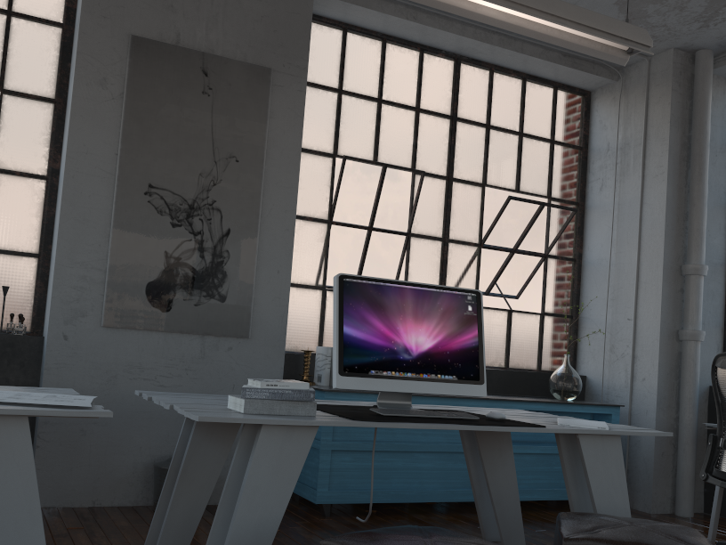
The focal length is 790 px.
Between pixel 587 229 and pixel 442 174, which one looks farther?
pixel 587 229

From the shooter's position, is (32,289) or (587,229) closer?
(32,289)

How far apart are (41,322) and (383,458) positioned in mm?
2102

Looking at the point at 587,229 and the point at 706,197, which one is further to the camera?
the point at 587,229

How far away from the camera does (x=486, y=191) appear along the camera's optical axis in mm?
36625

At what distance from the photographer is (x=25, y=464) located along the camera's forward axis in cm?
229

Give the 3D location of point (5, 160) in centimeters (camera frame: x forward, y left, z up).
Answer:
(445, 201, 63)

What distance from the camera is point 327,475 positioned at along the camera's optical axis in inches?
173

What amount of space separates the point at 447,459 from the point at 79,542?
7.18 feet

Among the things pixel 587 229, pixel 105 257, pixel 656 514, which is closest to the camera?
pixel 105 257

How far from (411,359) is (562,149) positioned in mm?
3531

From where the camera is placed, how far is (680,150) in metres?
5.64

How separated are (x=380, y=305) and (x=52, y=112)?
2500mm

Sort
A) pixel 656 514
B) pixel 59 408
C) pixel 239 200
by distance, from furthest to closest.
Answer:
pixel 656 514, pixel 239 200, pixel 59 408

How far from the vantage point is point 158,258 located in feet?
14.6

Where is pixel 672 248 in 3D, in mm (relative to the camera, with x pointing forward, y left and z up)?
(5550, -2169, 171)

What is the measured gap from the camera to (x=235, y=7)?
478cm

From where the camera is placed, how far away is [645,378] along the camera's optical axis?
5514 millimetres

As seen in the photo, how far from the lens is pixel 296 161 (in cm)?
490

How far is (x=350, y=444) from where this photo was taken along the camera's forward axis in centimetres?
447

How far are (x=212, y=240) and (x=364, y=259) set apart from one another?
1.26 metres

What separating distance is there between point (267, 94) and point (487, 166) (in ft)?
6.17

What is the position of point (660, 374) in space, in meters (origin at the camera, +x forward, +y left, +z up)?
(5.43, -2.05, -0.70)
